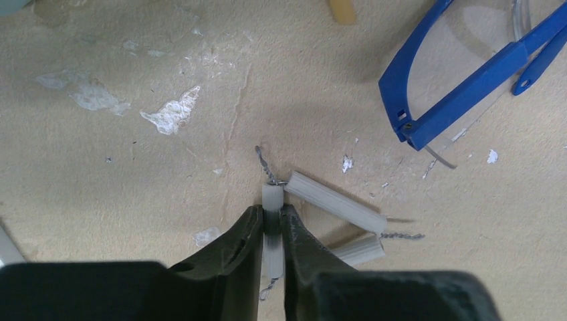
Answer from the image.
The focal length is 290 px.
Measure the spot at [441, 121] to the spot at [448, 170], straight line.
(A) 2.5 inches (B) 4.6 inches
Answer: (A)
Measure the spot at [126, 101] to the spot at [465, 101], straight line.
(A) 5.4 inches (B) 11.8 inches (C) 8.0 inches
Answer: (A)
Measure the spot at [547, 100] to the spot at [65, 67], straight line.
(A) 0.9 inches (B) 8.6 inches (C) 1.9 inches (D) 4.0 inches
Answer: (B)
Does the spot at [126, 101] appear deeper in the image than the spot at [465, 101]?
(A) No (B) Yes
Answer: (B)
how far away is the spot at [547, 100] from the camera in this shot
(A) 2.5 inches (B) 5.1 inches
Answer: (B)
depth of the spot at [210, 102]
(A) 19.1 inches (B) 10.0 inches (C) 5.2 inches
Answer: (C)
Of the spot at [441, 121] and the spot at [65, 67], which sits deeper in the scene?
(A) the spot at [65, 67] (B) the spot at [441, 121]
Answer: (A)
